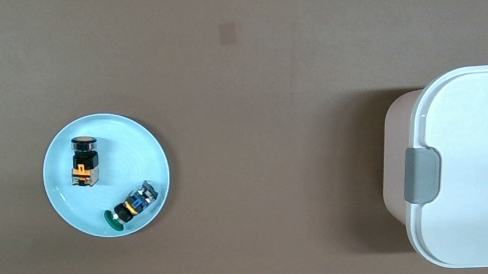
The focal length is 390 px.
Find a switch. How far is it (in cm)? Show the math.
Position in the image: (84, 163)
Endpoints: (85, 137), (85, 185)
Span in pixels = 185 - 137 = 48 px
Actual span ≈ 6.9 cm
Depth = focal length · actual span / span in pixels = 390 · 6.9 / 48 = 56.1 cm
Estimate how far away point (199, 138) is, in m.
0.583
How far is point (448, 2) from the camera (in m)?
0.556
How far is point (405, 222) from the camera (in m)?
0.482
